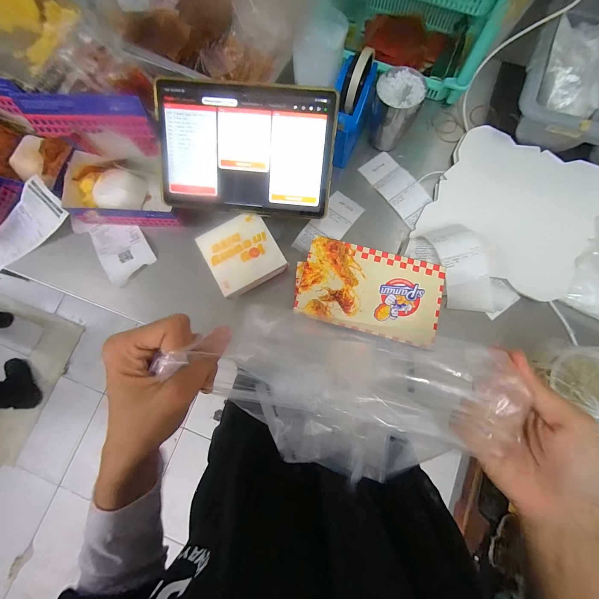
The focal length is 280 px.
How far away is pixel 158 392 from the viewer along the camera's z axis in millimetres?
189

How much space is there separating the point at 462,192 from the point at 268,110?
0.35 metres

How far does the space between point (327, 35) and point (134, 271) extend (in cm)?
50.2

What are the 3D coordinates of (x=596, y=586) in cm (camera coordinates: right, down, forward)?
(21.3, 20.6, 20.5)

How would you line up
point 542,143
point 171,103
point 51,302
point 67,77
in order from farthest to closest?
point 51,302 → point 67,77 → point 542,143 → point 171,103

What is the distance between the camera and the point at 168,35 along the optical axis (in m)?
0.55

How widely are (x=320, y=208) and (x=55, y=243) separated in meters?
0.48

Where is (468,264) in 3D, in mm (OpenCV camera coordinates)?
(246, -51, 414)

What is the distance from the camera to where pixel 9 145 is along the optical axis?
507 millimetres

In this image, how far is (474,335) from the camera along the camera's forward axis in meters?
0.45

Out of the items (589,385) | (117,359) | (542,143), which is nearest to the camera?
(117,359)

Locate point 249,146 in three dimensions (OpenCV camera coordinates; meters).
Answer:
(-0.073, -0.221, 0.413)

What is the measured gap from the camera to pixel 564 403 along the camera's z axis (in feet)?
0.63

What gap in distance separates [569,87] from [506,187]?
0.482 feet

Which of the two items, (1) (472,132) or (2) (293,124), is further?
(1) (472,132)

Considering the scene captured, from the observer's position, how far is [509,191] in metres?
0.49

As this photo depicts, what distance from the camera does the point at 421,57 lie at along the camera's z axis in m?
0.55

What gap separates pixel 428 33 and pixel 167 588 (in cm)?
90.3

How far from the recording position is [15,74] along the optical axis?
542mm

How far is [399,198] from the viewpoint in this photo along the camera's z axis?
497mm

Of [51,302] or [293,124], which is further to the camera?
[51,302]

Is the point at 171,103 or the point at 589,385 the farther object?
the point at 171,103

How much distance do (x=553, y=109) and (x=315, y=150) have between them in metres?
0.38
